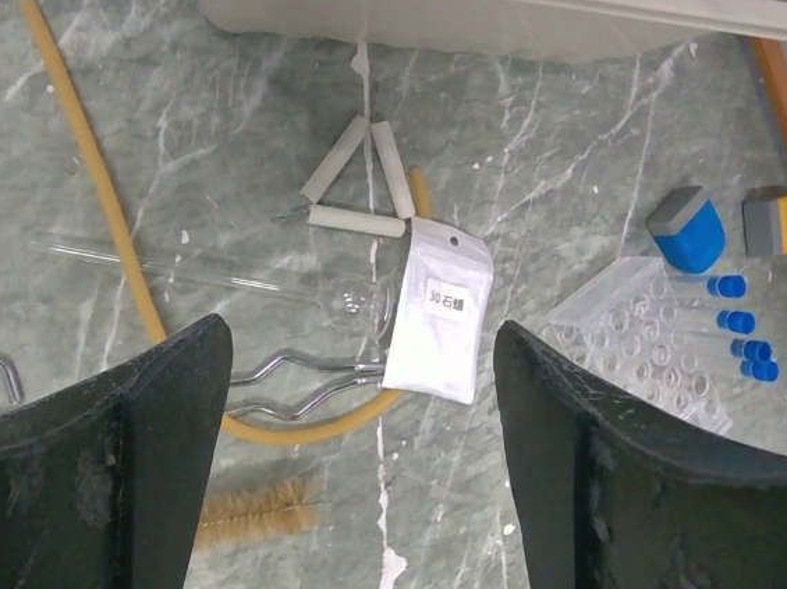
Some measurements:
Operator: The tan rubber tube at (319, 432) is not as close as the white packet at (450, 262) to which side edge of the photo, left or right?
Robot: right
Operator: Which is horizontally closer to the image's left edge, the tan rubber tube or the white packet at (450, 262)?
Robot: the tan rubber tube
